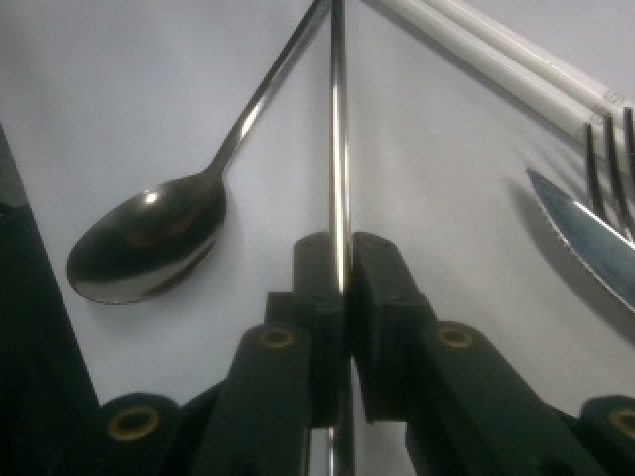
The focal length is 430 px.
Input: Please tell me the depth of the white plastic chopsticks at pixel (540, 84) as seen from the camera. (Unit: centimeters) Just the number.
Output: 13.3
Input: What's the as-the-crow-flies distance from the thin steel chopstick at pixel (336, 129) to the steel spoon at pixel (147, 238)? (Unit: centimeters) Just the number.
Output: 6.4
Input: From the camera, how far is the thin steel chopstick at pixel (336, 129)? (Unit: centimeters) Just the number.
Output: 13.2
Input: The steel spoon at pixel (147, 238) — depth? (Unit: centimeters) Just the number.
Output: 12.0
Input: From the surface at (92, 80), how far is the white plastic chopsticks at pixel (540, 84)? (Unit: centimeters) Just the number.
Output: 15.1
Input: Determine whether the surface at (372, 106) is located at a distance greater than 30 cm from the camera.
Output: no
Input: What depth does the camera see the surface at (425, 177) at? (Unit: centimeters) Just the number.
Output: 13.0
